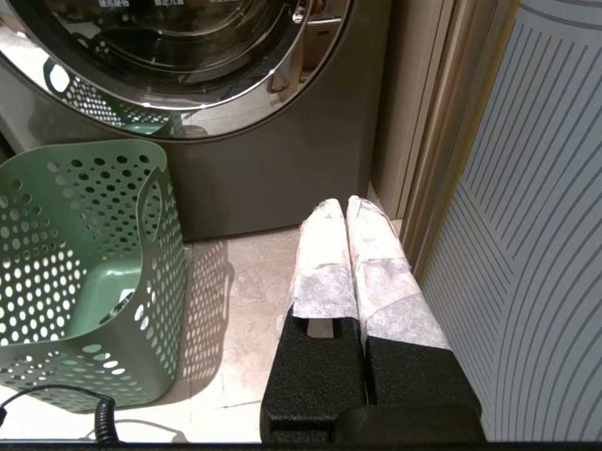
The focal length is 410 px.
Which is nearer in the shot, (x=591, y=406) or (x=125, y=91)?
(x=591, y=406)

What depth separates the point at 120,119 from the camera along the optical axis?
677 millimetres

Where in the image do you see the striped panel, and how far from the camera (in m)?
(586,219), 0.274 m

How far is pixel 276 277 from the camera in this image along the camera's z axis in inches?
34.46

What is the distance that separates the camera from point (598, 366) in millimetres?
284

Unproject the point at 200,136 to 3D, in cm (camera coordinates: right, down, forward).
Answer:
(-17.5, -15.7, 71.7)

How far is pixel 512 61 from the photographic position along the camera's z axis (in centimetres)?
32.1

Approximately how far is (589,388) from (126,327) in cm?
48.9

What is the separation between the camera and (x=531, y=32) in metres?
0.29

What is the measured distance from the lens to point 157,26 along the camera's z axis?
0.59m

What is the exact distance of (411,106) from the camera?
29.36 inches

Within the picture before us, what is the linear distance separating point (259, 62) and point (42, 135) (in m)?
0.39

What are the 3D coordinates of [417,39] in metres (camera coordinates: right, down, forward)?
(0.195, -0.311, 0.671)

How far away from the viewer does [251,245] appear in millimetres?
933

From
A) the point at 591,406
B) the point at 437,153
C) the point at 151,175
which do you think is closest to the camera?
the point at 591,406

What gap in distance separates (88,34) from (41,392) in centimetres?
51.5

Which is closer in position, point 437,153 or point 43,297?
point 437,153

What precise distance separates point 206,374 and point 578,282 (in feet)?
2.04

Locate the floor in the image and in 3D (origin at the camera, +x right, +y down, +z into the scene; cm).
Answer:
[235,281], at (-13.8, 11.9, 87.1)
